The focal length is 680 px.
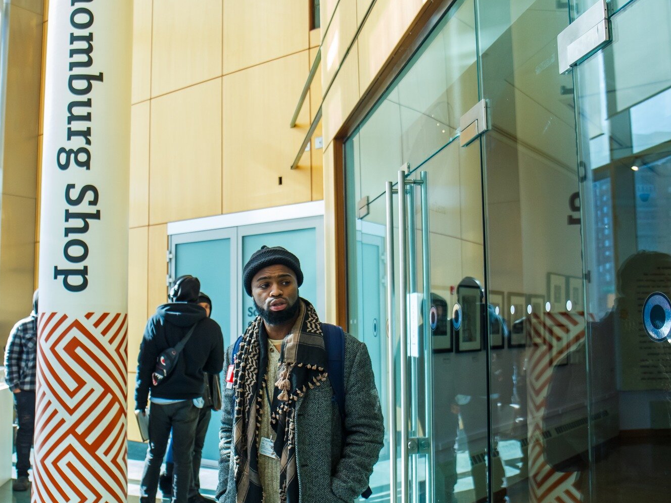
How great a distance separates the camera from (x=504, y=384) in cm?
205

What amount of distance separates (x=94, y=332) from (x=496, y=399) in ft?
9.73

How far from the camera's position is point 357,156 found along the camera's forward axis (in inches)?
164

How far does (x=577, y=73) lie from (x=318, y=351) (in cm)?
107

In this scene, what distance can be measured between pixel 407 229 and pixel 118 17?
3.00 m

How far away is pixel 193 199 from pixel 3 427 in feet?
10.7

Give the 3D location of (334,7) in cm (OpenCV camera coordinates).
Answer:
(-2, -167, 476)

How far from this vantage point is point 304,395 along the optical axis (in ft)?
6.92

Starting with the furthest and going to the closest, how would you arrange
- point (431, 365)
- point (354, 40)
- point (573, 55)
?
point (354, 40) > point (431, 365) > point (573, 55)

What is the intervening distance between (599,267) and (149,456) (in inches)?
152

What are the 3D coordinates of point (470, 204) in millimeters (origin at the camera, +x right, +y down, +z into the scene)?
(437, -154, 2309)

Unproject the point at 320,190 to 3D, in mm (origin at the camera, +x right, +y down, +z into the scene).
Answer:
(-160, -603, 6775)

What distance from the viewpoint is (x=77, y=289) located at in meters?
4.27

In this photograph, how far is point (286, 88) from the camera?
24.0 feet

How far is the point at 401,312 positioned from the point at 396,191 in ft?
1.93

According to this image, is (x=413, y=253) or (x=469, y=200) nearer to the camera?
(x=469, y=200)

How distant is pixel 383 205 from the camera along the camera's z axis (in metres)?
3.44

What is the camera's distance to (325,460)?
2.08 meters

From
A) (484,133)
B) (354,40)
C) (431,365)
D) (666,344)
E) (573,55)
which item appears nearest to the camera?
(666,344)

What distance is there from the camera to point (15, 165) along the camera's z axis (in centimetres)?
970

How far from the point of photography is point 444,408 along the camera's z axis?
8.29ft

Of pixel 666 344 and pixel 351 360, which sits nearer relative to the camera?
pixel 666 344
